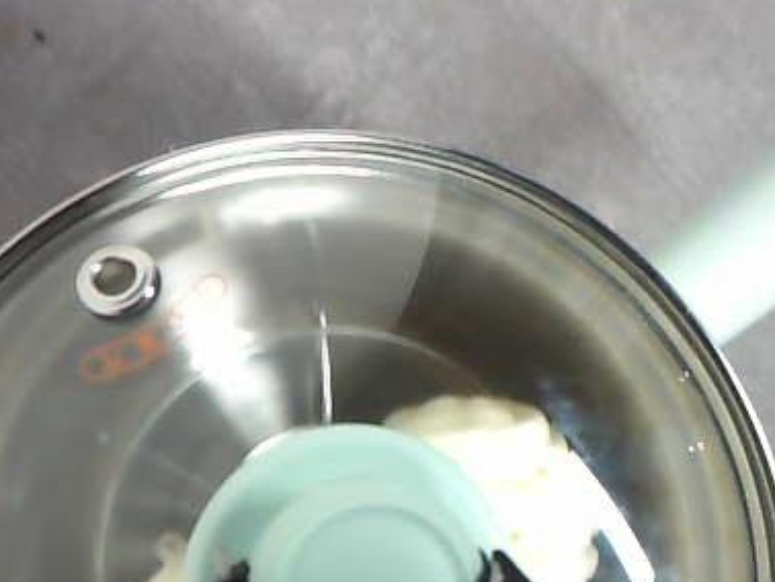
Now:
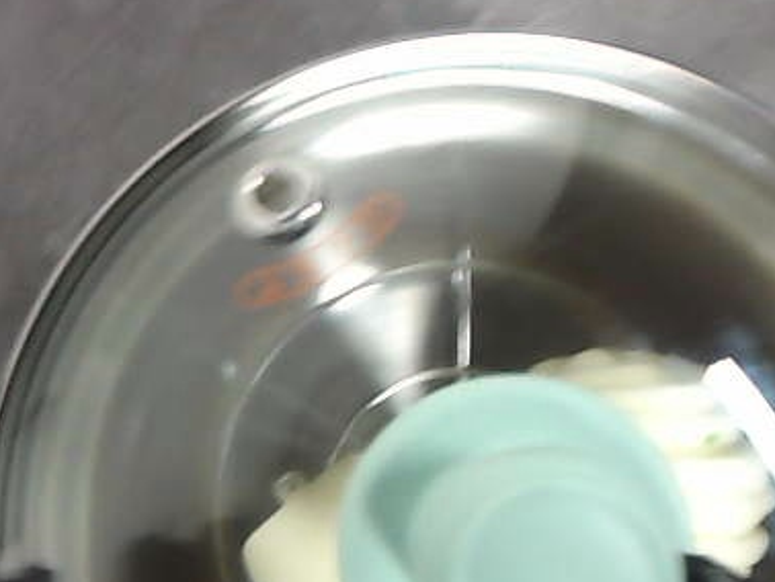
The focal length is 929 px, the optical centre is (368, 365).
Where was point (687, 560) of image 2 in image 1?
[480, 559]
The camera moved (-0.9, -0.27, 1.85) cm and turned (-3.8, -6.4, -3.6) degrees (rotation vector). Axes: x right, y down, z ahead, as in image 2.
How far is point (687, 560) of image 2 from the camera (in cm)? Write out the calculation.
Match in image 1: (480, 559)
Lens distortion: small
Without the rotation = (480, 559) rotated by (3.8, 6.4, 3.6) degrees = (574, 508)
Shift in x = 574 - 687 = -113 px
Pixels from centre = 574 - 368 = 206 px
Depth = (focal length × move right - pixels from centre × move ahead) / shift = (929 × (-0.9) - 206 × 1.85) / (-113) = (-836.1 - 381.1) / (-113) = -1217.2 / (-113) = 10.8 cm
